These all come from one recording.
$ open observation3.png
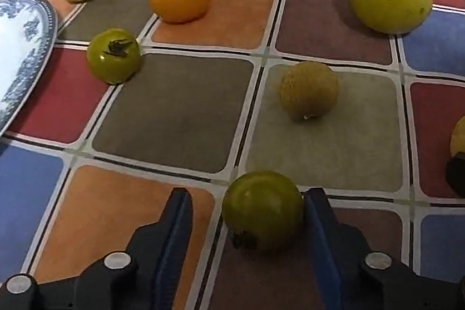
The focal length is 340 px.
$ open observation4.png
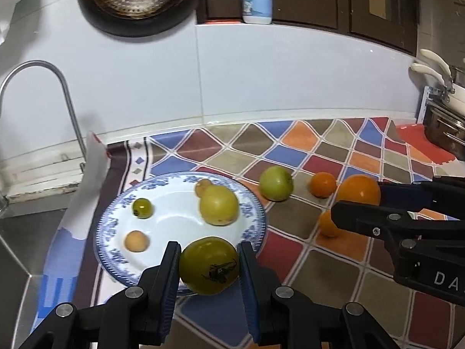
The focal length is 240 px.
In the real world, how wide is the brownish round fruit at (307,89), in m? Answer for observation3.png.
approximately 0.028 m
